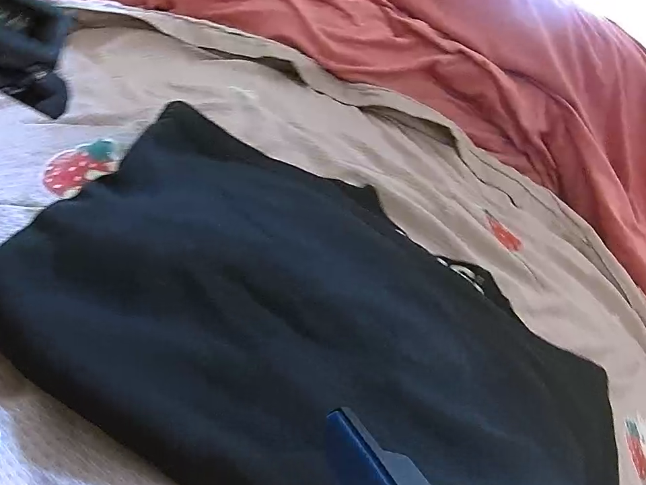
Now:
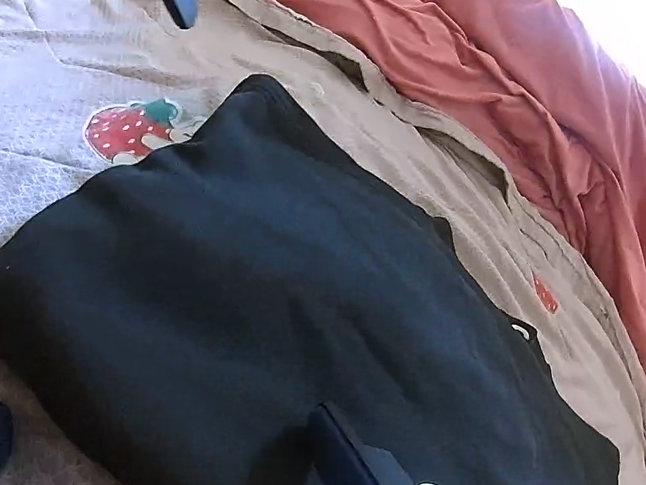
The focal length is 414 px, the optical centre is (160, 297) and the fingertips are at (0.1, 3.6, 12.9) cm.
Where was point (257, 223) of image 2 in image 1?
[161, 223]
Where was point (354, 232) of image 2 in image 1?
[252, 215]
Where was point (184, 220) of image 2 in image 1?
[104, 231]
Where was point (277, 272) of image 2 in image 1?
[181, 260]
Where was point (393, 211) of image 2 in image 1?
[299, 189]
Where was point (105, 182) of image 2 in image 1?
[49, 214]
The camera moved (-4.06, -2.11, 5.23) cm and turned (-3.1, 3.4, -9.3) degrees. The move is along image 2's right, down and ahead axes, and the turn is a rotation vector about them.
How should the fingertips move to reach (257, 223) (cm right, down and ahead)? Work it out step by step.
In image 1: (161, 223)
Lens distortion: small
With the camera's turn undone = (161, 223) rotated by (3.1, -3.4, 9.3) degrees = (150, 199)
Disparity in x = 150 − 257 = -107 px
Pixels from centre = 150 − 160 = -10 px
Depth = (focal length × move right − pixels from centre × move ahead) / disparity = (414 × (-4.06) − (-10) × 5.23) / (-107) = (-1680.84 − (-52.3)) / (-107) = -1628.54 / (-107) = 15.2 cm
Right of the camera ≈ 3.7 cm
Down from the camera ≈ -2.8 cm
From the fingertips = (right, down, depth) − fingertips = (3.7, -2.8, 15.2) − (0.1, 3.6, 12.9) = (3.6, -6.4, 2.3) cm
Is that point where the fingertips would close? no
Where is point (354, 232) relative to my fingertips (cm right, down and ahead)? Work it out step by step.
In image 1: (252, 215)
Lens distortion: too large to triangulate
Depth ≈ 16.3 cm
Right of the camera ≈ 8.4 cm
Down from the camera ≈ -2.8 cm
From the fingertips = (right, down, depth) − fingertips = (8.4, -2.8, 16.3) − (0.1, 3.6, 12.9) = (8.3, -6.4, 3.4) cm
Is that point where the fingertips would close? no
